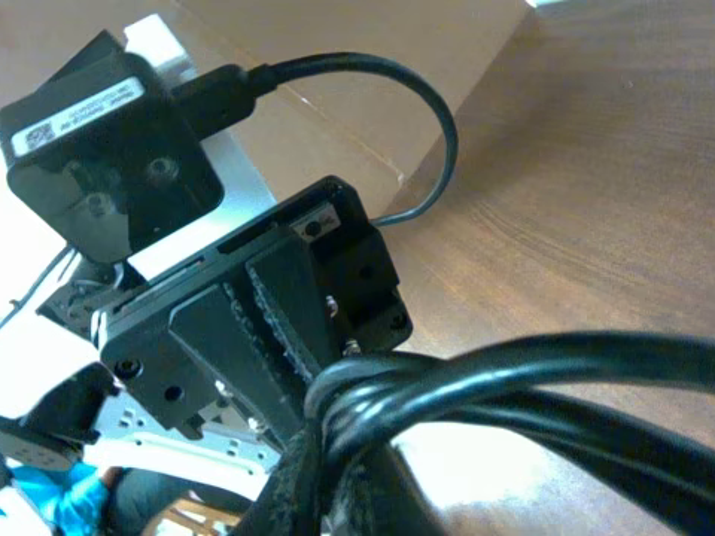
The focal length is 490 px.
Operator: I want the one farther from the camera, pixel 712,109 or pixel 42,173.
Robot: Pixel 712,109.
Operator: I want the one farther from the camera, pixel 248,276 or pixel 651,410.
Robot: Pixel 651,410.
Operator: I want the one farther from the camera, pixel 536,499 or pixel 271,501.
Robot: Pixel 536,499.
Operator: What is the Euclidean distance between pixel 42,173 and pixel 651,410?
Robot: 46.6 cm.
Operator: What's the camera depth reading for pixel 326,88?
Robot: 90.5 cm.
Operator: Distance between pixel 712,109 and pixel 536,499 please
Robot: 43.8 cm.
